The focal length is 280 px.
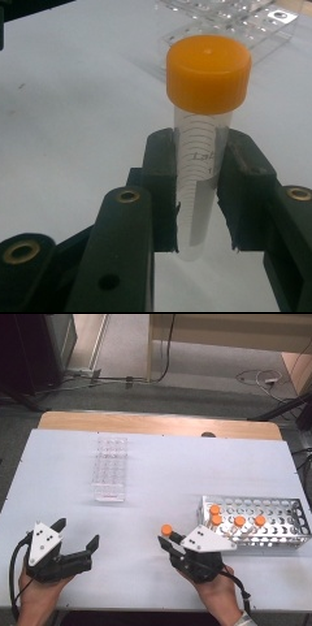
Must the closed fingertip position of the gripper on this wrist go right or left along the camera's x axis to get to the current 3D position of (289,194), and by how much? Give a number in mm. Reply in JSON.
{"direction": "right", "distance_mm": 18}

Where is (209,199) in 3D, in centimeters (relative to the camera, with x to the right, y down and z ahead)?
(1.9, 1.5, 9.8)

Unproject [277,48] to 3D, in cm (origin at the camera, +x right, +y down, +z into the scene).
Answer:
(14.6, -12.8, 32.7)

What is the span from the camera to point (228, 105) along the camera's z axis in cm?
6.6

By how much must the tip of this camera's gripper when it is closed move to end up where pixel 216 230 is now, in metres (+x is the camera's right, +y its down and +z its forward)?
(0.024, 0.044, 0.076)

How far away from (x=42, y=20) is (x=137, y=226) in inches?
16.65

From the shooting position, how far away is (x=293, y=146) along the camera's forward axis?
0.756 feet

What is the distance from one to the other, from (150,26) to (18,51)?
166 mm

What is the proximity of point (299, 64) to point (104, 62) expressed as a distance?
0.220m

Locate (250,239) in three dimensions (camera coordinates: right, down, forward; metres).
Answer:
(0.028, 0.025, 0.081)

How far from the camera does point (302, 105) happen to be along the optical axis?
26.2 centimetres

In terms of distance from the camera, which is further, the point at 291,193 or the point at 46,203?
the point at 46,203

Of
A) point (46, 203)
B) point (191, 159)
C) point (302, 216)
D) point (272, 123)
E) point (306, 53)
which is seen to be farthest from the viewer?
point (306, 53)

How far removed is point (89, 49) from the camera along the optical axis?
34.4 cm

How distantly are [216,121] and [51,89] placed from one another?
26.2 centimetres

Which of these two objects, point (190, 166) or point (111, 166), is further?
point (111, 166)

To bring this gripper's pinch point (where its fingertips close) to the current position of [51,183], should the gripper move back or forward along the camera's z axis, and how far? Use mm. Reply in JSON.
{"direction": "forward", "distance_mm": 108}

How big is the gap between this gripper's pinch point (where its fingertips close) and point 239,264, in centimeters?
9.3

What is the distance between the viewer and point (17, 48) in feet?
1.156

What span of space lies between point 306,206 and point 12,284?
0.065 meters

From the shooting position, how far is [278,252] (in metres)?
0.071

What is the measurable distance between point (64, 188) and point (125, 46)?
20.8 cm

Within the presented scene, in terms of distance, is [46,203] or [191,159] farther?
[46,203]

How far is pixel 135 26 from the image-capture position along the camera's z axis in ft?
1.245

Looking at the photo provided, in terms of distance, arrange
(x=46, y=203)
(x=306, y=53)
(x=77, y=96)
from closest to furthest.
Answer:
(x=46, y=203), (x=77, y=96), (x=306, y=53)

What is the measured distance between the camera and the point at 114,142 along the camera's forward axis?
0.801 feet

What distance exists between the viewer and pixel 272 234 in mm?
75
